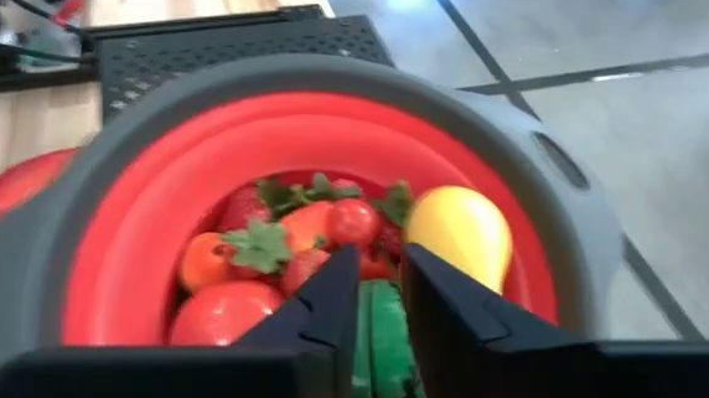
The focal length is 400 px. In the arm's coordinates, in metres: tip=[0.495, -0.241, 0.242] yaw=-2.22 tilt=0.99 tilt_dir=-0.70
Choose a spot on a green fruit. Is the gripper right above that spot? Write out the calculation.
Green fruit: pixel (383, 335)
Going straight down, the gripper lands at: (367, 321)
Offset right in the picture ≈ 0.006 m
Offset up in the picture ≈ -0.004 m
Picture right, in the arm's axes = (cos(yaw), sin(yaw)) = (cos(-2.22), sin(-2.22)) = (-0.605, -0.797)
Picture up, in the arm's axes = (-sin(yaw), cos(yaw)) = (0.797, -0.605)
Move = offset right × picture right + offset up × picture up = 0.006 × (-0.605, -0.797) + (-0.004) × (0.797, -0.605) = (-0.007, -0.002) m
New position = tip + move = (0.495, -0.241) + (-0.007, -0.002) = (0.488, -0.243) m
Distance to move = √((-0.007)² + (-0.002)²) = 0.007 m
Lined up (within 0.02 m)? 0.007 < 0.02, so yes
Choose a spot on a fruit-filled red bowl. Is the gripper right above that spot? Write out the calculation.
Fruit-filled red bowl: pixel (140, 211)
Going straight down, the gripper lands at: (367, 321)
Offset right in the picture ≈ -0.094 m
Offset up in the picture ≈ 0.045 m
Picture right, in the arm's axes = (cos(yaw), sin(yaw)) = (cos(-2.22), sin(-2.22)) = (-0.605, -0.797)
Picture up, in the arm's axes = (-sin(yaw), cos(yaw)) = (0.797, -0.605)
Move = offset right × picture right + offset up × picture up = -0.094 × (-0.605, -0.797) + 0.045 × (0.797, -0.605) = (0.093, 0.048) m
New position = tip + move = (0.495, -0.241) + (0.093, 0.048) = (0.588, -0.193) m
Distance to move = √(0.093² + 0.048²) = 0.105 m
Lined up (within 0.02 m)? 0.105 ≥ 0.02, so no
